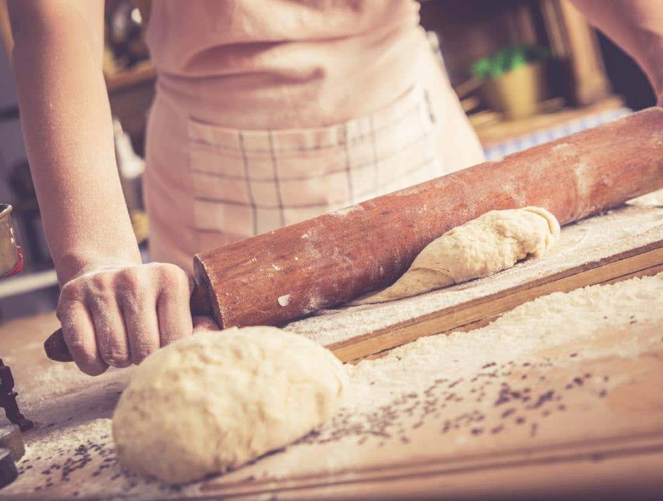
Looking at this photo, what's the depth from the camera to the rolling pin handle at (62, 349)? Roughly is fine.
Approx. 72 centimetres.
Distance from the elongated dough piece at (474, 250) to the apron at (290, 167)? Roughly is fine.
Approx. 26 centimetres.
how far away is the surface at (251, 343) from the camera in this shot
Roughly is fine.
Approx. 63 centimetres.
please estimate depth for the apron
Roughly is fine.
Approx. 96 centimetres.
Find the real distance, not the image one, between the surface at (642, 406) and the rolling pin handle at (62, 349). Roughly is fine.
Approx. 41 centimetres.
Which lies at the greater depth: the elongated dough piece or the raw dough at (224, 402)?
The elongated dough piece.
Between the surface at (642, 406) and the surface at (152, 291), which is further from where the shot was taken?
The surface at (152, 291).
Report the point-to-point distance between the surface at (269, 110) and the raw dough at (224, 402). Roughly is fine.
Approx. 40 centimetres.
